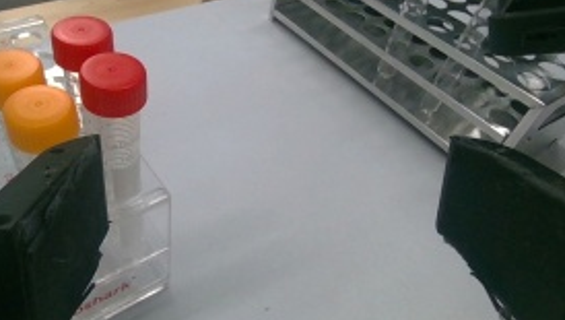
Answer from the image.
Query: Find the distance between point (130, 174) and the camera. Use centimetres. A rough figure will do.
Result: 16 centimetres
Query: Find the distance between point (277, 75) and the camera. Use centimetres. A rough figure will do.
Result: 37 centimetres
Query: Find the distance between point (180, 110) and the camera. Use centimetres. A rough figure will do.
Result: 32 centimetres
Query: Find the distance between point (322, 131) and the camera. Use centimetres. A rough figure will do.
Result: 33 centimetres
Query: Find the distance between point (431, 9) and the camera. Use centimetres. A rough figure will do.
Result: 33 centimetres
